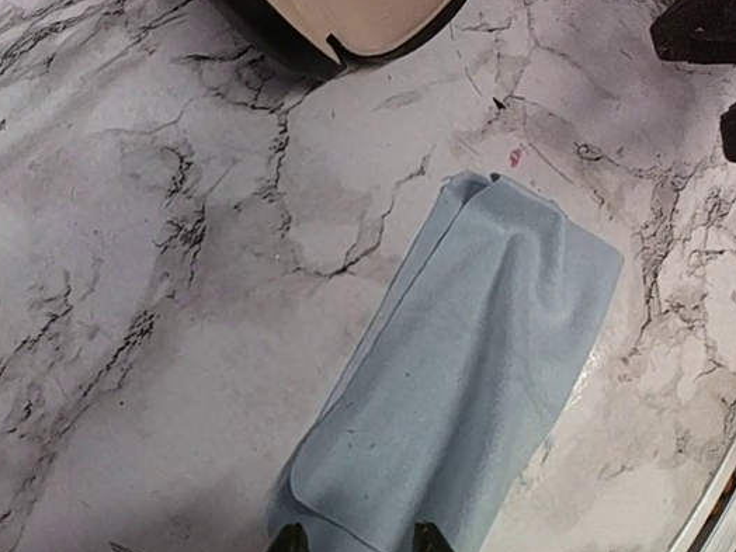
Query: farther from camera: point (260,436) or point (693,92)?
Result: point (693,92)
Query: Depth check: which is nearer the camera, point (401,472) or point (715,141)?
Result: point (401,472)
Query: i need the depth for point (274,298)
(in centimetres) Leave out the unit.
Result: 13.3
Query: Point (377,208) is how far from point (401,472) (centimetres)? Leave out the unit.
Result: 7.9
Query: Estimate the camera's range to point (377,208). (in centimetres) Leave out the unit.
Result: 14.7
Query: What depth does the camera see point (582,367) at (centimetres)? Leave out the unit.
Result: 14.3
